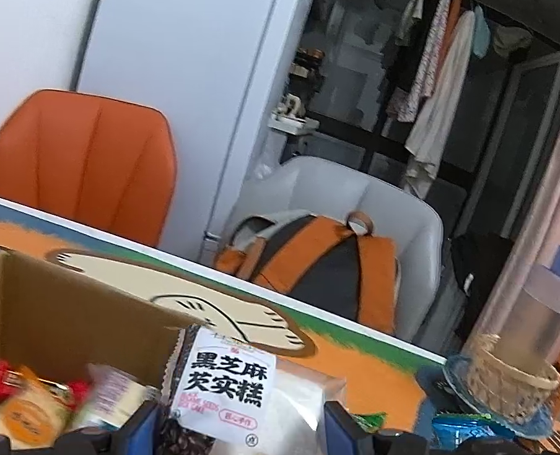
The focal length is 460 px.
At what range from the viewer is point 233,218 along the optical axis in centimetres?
100.2

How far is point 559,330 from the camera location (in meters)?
0.427

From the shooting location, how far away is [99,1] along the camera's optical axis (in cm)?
115.3

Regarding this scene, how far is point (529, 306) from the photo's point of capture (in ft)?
1.457

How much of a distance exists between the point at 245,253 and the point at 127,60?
65.9cm

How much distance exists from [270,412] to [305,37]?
11.290ft

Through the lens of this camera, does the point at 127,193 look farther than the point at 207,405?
Yes

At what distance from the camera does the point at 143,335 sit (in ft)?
0.913

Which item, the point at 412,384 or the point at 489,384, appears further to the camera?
the point at 412,384

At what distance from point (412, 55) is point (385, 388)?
241.6cm

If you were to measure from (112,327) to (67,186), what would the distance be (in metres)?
0.907

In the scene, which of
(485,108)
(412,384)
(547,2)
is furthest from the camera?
(485,108)

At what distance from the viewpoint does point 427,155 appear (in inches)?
99.63

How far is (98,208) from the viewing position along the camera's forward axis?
1.093 meters

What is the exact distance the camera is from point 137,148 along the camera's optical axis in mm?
1097

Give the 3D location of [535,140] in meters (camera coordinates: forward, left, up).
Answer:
(2.421, -1.515, 0.566)

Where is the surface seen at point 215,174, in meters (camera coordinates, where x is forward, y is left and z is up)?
(1.205, 0.168, 0.140)

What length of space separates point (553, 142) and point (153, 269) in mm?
2341

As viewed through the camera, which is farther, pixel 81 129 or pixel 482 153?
pixel 482 153

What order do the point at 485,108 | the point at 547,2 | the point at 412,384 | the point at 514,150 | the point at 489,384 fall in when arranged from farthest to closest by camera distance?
the point at 485,108
the point at 514,150
the point at 547,2
the point at 412,384
the point at 489,384

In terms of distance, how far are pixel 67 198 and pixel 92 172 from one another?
9.1 cm

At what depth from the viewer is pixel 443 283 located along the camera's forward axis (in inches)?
74.25

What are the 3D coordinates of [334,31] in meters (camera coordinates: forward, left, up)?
(3.286, -0.431, 1.500)
